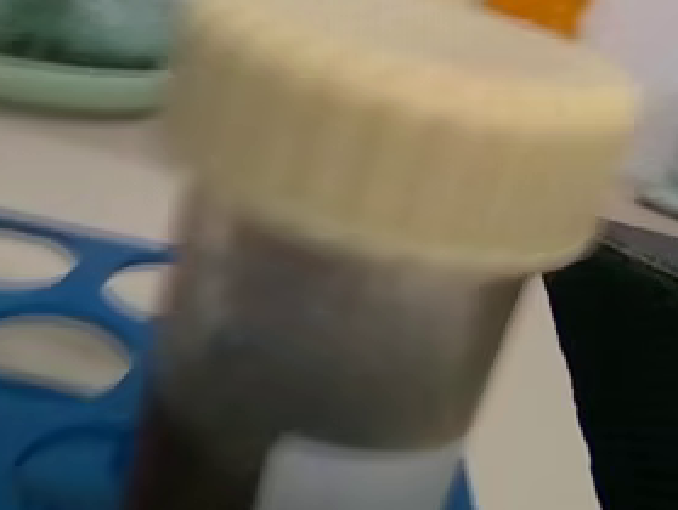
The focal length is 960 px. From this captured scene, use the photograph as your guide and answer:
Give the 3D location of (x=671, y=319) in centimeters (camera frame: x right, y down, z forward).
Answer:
(2.5, 0.5, 8.1)

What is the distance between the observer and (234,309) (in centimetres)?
7.6

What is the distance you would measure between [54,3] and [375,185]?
39.4 cm

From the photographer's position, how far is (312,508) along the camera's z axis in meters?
0.079

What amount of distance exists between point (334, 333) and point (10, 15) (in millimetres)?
391

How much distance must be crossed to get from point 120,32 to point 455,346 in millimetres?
403

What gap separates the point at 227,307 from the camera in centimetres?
7.7

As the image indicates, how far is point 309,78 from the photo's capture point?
6.4cm

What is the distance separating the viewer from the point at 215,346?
0.257 ft

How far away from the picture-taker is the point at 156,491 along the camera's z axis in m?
0.085

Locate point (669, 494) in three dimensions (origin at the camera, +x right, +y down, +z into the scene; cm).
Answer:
(2.5, 1.8, 8.2)

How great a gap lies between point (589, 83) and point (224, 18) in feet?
0.084

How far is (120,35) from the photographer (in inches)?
17.53

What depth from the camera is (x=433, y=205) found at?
0.213 feet

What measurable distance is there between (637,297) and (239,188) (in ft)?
0.121

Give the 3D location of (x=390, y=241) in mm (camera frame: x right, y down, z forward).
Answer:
(3, -1, 66)

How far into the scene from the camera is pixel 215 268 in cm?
7.7
